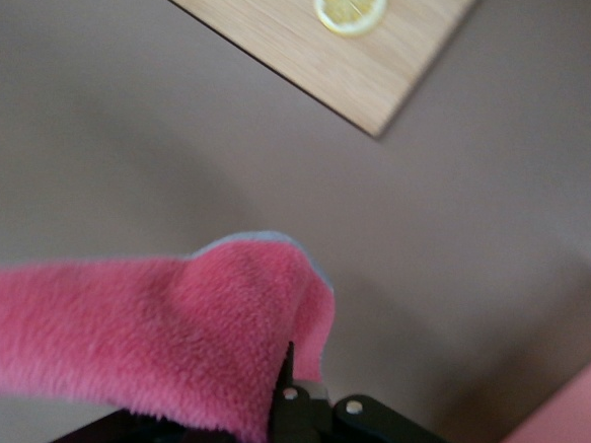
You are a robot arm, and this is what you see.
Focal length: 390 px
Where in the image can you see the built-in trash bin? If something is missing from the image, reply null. null
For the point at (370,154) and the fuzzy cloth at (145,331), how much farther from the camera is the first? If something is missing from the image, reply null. About 9.4 inches further away.
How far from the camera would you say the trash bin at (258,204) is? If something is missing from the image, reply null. null
